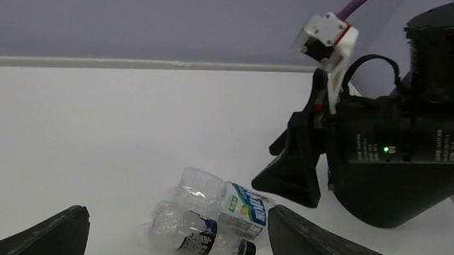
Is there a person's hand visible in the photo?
No, none is visible.
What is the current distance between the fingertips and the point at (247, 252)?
335 mm
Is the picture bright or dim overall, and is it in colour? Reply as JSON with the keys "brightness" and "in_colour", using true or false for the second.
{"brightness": "dim", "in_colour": true}
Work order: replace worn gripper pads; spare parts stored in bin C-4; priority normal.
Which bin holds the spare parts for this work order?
The spare parts are in bin C-4.
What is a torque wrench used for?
A torque wrench is used to tighten a bolt or nut to a set amount of torque.
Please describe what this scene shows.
Two clear plastic bottles with labels lie on a pale surface. A black robotic gripper with a small green light reaches in from the right, and dark gripper fingers show along the bottom edge. A plain greyish background is behind the surface.
